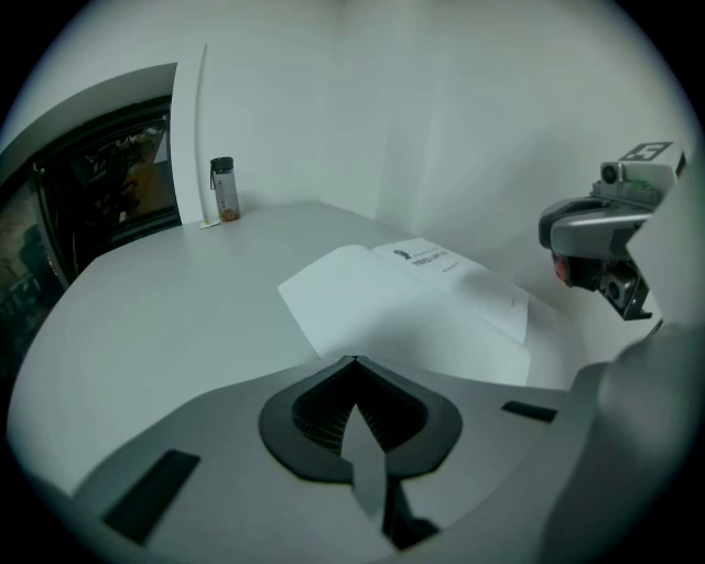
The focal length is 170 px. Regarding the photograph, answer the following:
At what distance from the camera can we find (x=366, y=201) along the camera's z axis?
0.542m

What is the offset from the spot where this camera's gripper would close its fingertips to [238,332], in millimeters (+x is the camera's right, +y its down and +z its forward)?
(-123, 0, 34)

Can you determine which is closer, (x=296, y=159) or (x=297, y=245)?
(x=297, y=245)

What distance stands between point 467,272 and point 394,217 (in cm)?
40.1

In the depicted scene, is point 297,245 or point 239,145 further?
point 239,145

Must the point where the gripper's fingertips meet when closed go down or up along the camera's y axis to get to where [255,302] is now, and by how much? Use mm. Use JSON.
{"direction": "up", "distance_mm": 26}

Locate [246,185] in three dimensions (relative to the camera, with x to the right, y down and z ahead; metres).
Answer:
(-0.419, -0.367, 0.535)

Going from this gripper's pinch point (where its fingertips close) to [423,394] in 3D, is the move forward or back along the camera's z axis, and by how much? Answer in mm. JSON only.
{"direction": "back", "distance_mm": 53}

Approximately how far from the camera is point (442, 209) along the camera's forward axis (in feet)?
1.910

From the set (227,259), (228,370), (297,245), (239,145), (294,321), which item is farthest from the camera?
(239,145)

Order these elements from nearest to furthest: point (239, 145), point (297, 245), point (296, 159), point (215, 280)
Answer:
point (215, 280)
point (297, 245)
point (239, 145)
point (296, 159)

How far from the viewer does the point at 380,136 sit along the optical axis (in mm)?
415

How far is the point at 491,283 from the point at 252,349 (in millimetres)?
372

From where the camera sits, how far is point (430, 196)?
0.600m

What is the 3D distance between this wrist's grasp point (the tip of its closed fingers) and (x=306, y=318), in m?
0.082

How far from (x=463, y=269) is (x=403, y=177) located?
42.7 centimetres

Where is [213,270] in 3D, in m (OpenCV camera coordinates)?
(-0.226, -0.014, 0.222)

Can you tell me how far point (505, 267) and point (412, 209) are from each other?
0.422m

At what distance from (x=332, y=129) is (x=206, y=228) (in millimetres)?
608

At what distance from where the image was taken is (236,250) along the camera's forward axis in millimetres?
281

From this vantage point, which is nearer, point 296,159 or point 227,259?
point 227,259

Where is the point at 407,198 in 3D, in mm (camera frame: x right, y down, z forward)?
(208, -313, 593)

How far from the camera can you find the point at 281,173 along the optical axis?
0.597 m

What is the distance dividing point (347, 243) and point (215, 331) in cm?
27.2

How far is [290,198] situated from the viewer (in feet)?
2.223

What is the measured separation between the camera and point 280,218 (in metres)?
0.475

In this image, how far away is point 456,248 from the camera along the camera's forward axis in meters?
0.590
